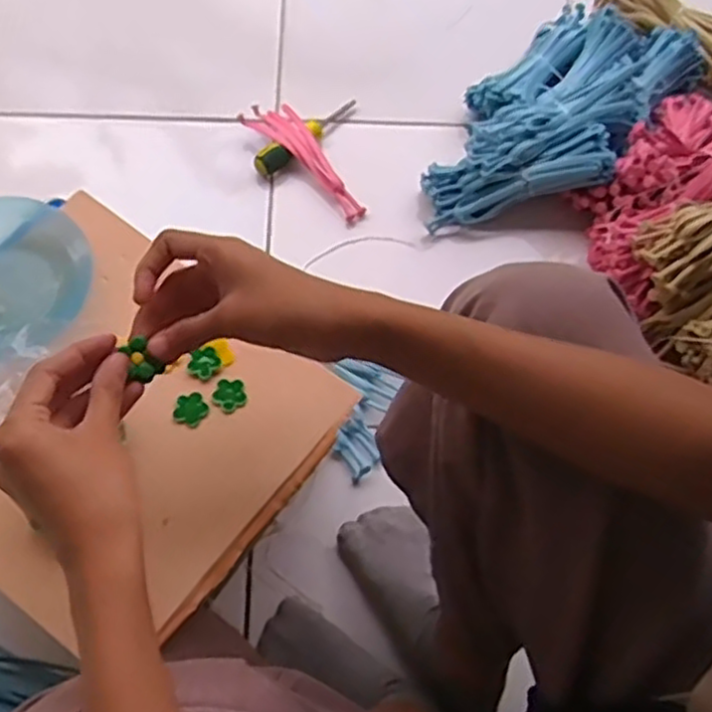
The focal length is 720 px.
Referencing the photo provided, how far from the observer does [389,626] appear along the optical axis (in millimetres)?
638

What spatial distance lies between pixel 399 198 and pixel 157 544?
0.530 m

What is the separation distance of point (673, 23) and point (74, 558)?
0.930 metres

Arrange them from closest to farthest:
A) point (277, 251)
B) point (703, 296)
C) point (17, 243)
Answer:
point (17, 243) → point (703, 296) → point (277, 251)

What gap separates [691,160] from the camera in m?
0.753

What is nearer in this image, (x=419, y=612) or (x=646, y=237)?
(x=419, y=612)

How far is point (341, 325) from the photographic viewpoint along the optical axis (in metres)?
0.373

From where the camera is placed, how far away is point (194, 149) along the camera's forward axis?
87.2cm

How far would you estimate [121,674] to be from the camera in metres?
0.301

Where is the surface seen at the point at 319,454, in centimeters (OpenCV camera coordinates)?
(-2.4, 6.6, 48.4)

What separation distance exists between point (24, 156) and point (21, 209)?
0.392 meters

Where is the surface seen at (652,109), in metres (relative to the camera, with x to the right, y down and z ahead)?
(0.362, -0.300, 0.883)

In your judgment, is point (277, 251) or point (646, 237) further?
point (277, 251)

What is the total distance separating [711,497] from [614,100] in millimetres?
558

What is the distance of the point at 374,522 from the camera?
2.261ft

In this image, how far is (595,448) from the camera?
372mm

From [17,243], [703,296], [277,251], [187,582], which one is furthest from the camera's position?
[277,251]

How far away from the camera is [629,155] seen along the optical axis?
2.591ft

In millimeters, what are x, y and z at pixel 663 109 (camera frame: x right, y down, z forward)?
(368, -294, 865)

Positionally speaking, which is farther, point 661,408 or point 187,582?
point 187,582

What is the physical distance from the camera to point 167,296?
0.414 metres

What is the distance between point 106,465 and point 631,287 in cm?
56.4

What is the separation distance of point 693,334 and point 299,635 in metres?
0.463
